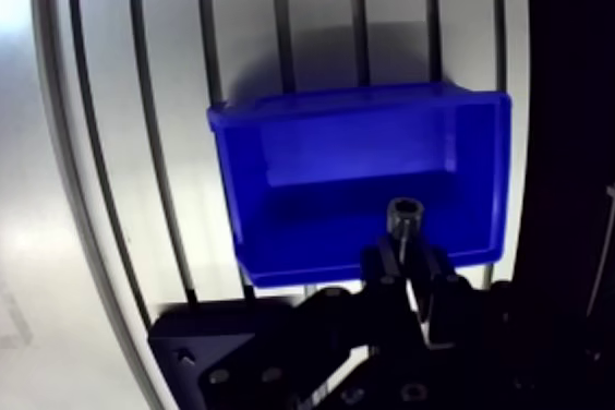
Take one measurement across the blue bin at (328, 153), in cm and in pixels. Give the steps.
True size ≈ 17.0 cm
Edges: (227, 196), (508, 168)
Size in the image = √((508 - 227)² + (196 - 168)²) = 282 px
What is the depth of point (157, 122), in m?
0.276
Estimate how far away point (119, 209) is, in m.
0.297
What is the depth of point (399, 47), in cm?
26.3
